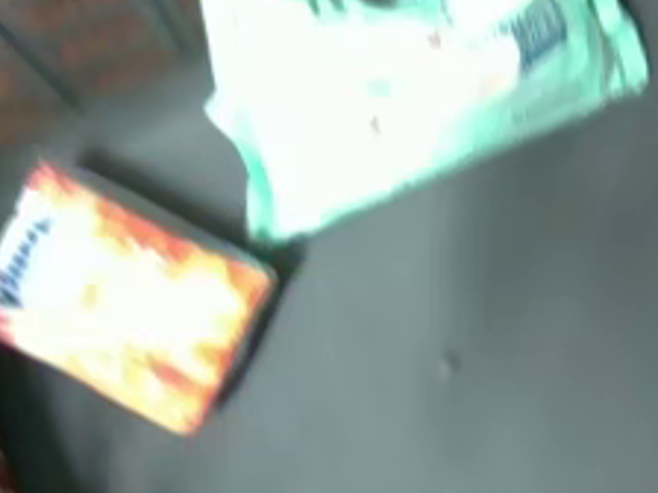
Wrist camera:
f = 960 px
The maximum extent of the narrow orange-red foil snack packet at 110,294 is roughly 0.075 m.
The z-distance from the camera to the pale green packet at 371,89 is 0.257 m.
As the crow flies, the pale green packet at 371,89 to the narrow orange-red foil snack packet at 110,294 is 0.092 m.
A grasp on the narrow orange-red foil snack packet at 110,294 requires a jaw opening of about 0.052 m.
